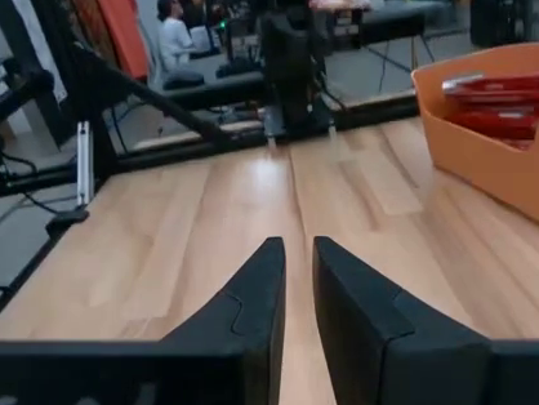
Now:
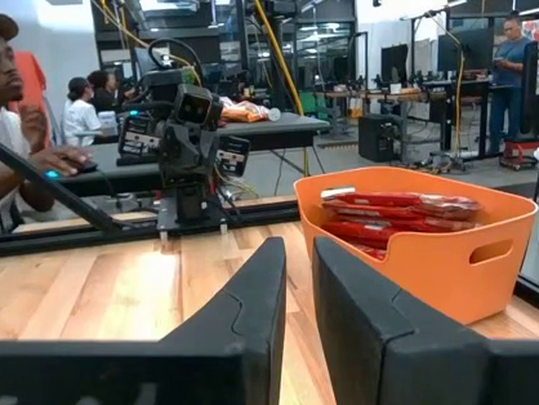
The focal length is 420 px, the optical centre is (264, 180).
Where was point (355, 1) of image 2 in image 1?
out of view
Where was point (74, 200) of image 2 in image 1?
[183, 114]
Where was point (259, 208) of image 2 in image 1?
[369, 107]
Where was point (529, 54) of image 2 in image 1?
out of view
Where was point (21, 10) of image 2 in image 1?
out of view
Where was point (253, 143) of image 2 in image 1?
[355, 38]
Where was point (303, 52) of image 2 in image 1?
out of view
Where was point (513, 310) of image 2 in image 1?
out of view
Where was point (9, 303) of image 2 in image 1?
[141, 212]
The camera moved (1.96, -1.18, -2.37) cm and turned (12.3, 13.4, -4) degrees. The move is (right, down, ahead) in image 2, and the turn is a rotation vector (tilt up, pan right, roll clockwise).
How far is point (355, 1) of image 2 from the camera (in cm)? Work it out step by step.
Same point in image 1: out of view, so can't triangulate
Estimated depth ≈ 527.1 cm
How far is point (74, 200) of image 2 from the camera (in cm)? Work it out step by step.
Same point in image 1: (183, 114)
Lens distortion: small
Corrected for the turn = (183, 114) rotated by (-12.3, -13.4, 4) degrees = (78, 194)
Parallax in y = 194 - 200 = -6 px, too small to triangulate
Estimated depth ≈ 71.2 cm
